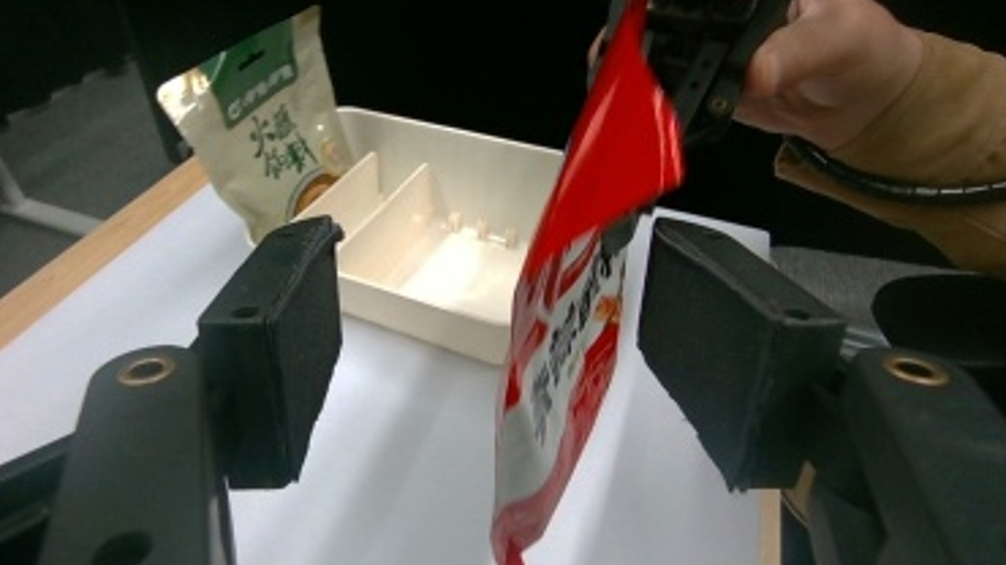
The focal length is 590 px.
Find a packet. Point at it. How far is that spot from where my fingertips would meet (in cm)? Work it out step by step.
Where the fingertips would meet: pixel (480, 268), depth ≈ 10.8 cm
Packet: pixel (248, 104), depth ≈ 39.6 cm
Forward = object depth - fingertip depth = 39.6 - 10.8 = 28.8 cm
Right of the fingertips ≈ -14.3 cm
Down from the fingertips ≈ -12.3 cm
Straight-line distance = √(forward² + right² + down²) = √(28.8² + (-14.3)² + (-12.3)²) = 34.4 cm
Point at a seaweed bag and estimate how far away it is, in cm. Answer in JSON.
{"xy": [575, 319], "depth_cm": 21.8}
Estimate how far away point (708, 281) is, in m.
0.09
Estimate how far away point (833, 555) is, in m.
0.07
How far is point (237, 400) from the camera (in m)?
0.08
